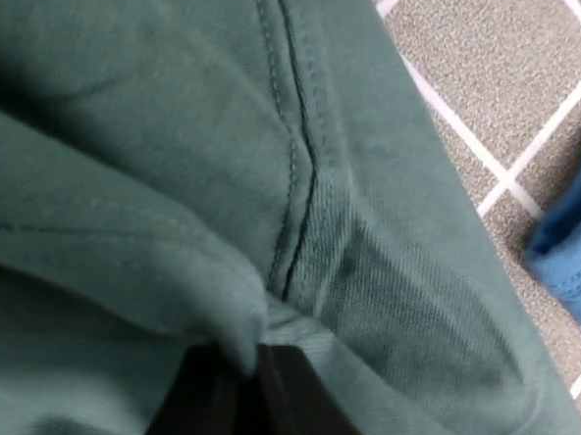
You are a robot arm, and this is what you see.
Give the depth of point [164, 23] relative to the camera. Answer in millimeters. 162 millimeters, roughly.
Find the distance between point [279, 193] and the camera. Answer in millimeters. 173 millimeters.
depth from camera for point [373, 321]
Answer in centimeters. Roughly 18.4 centimeters.
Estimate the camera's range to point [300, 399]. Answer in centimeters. It's about 9.9 centimeters away.
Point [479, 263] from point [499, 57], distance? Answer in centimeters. They're about 4.9 centimeters apart.
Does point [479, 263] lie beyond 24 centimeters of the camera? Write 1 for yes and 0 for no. 0
